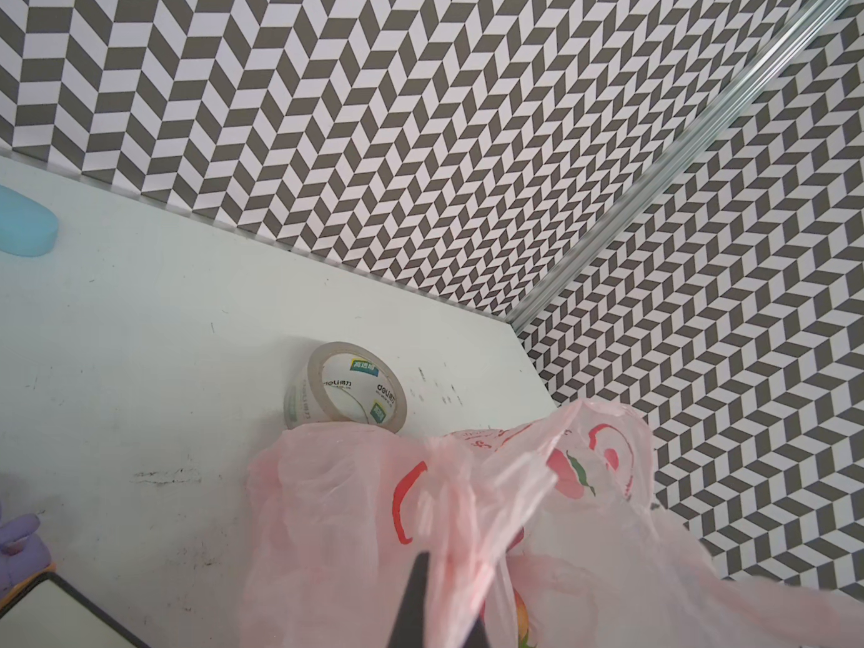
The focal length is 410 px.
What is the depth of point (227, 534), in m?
0.28
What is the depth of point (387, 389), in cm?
41.7
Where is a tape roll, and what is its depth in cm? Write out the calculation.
Position in the image: (345, 387)
Edges: (292, 384), (402, 388)
Size in the image = √((402 − 292)² + (388 − 384)²) = 110 px
Physical size ≈ 10.9 cm
Depth = focal length × physical size ÷ size in the image = 410 × 10.9 ÷ 110 = 40.6 cm
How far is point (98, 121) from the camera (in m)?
0.39
